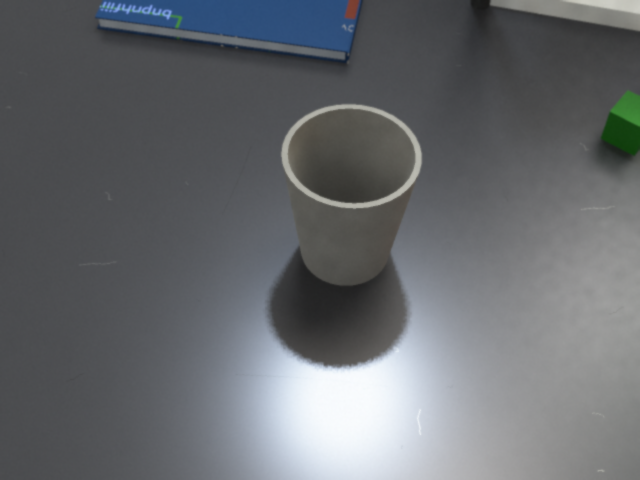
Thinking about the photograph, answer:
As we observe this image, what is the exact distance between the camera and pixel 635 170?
1.968ft

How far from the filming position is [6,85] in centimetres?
63.1

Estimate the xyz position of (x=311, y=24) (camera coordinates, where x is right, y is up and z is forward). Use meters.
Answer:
(-0.005, 0.138, 0.657)

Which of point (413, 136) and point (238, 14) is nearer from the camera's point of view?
point (413, 136)

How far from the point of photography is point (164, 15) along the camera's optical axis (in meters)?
0.659

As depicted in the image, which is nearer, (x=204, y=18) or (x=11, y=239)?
(x=11, y=239)

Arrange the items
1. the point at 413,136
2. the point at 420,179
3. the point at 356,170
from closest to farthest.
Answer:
the point at 413,136
the point at 356,170
the point at 420,179

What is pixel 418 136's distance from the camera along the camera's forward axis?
61.2 centimetres

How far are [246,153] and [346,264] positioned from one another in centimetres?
11.4

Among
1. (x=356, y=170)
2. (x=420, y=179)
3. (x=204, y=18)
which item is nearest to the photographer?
(x=356, y=170)

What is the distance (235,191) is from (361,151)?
0.086 metres

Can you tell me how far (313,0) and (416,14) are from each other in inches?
2.74

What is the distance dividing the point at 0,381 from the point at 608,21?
443 mm

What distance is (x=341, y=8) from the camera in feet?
2.189

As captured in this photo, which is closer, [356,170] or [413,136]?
[413,136]

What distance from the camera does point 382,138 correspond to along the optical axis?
1.718 feet

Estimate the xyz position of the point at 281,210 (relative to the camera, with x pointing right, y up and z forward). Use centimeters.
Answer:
(-2.2, 1.7, 57.5)

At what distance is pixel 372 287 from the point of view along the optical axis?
54.4 centimetres

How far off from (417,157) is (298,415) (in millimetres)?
138

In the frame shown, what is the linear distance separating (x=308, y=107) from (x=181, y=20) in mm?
106

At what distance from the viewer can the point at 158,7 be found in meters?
0.664

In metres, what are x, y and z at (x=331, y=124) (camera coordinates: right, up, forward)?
(0.006, 0.059, 0.522)

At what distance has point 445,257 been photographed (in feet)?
1.829
